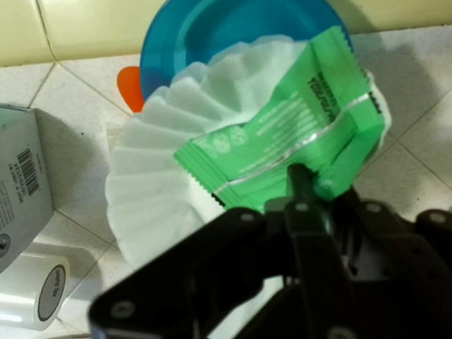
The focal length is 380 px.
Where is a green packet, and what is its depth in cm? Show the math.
Pixel: (314, 128)
Endpoints: (266, 104), (340, 194)
Apparent span = √((340 − 266)² + (194 − 104)²) = 117 px
Actual span ≈ 4.7 cm
Depth = focal length × actual span ÷ apparent span = 380 × 4.7 ÷ 117 = 15.3 cm
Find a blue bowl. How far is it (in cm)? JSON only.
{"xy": [239, 4], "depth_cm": 22.0}
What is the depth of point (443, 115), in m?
0.26
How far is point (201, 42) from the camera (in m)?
0.23
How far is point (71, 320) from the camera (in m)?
0.36
